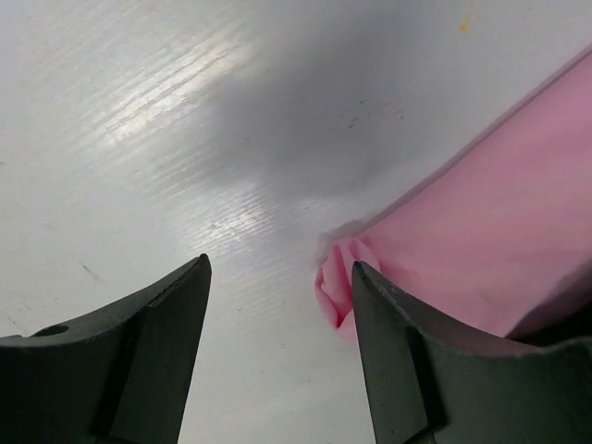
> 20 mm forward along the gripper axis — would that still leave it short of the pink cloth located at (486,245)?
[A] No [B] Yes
[B] Yes
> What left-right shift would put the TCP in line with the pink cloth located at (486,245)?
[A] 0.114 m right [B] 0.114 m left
[A] 0.114 m right
